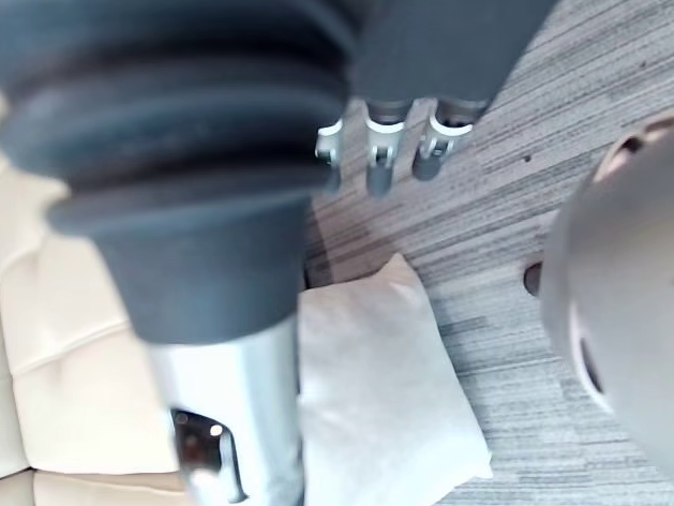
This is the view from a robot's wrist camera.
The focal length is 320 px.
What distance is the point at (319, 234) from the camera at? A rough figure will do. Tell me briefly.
Estimated at 748 mm.
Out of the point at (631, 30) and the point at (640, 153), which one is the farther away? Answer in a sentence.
The point at (631, 30) is further away.
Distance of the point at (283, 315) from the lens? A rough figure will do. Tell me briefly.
Roughly 66 mm from the viewpoint.
